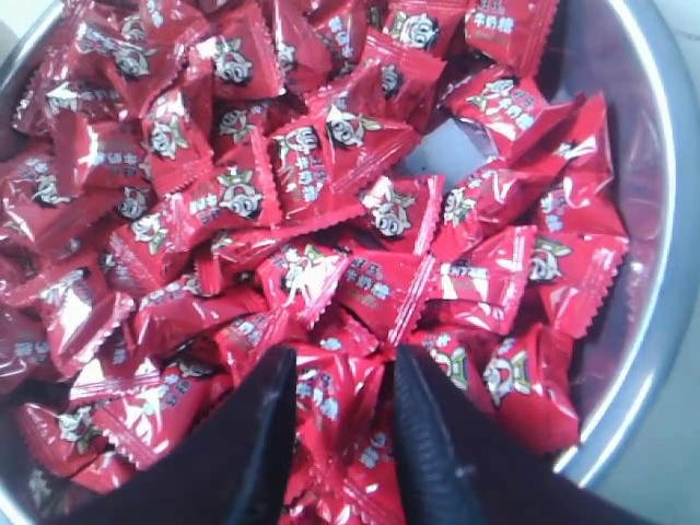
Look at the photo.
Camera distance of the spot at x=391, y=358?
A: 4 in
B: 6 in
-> B
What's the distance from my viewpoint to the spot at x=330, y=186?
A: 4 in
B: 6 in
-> B
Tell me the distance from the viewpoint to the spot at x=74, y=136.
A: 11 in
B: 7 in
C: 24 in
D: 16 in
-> B
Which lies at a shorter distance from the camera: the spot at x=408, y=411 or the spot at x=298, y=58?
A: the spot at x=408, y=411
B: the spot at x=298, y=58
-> A
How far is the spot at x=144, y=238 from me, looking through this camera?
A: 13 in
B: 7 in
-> B
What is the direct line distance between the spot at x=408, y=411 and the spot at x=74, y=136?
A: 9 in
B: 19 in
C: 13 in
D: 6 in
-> D
